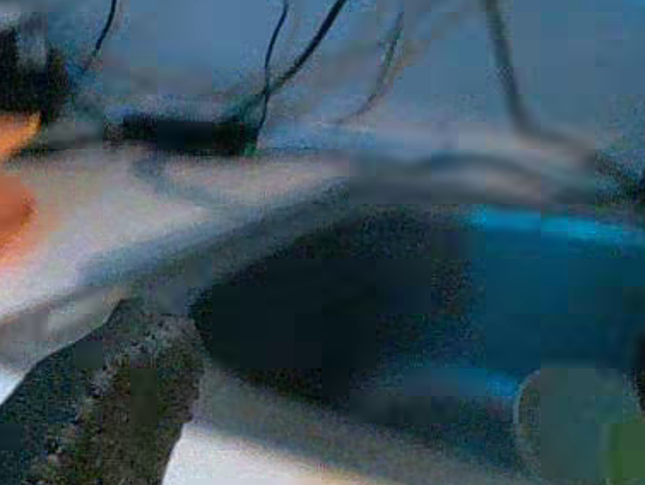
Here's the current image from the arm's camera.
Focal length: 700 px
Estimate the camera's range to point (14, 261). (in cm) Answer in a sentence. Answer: The estimated depth of point (14, 261) from the camera is 40.7 cm.
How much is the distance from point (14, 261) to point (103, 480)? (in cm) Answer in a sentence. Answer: The vector from point (14, 261) to point (103, 480) has a length of 36.8 cm.
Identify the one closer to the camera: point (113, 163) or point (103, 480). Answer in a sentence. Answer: Between point (113, 163) and point (103, 480), the lens is nearest to point (103, 480).
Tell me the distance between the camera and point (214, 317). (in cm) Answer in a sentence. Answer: Point (214, 317) is at a depth of 39.3 cm.
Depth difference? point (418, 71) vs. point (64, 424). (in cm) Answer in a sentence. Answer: The depth offset of point (418, 71) relative to point (64, 424) is 57.5 cm.
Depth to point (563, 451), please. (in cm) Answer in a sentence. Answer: Point (563, 451) lies at roughly 43.1 cm from the camera.
